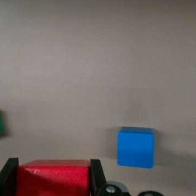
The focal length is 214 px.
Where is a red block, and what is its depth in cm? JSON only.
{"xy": [51, 189], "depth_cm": 14.5}
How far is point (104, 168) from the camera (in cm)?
36.4
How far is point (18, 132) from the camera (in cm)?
42.0
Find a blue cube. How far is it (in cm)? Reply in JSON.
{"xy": [136, 147], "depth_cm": 29.6}
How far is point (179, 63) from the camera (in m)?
0.324
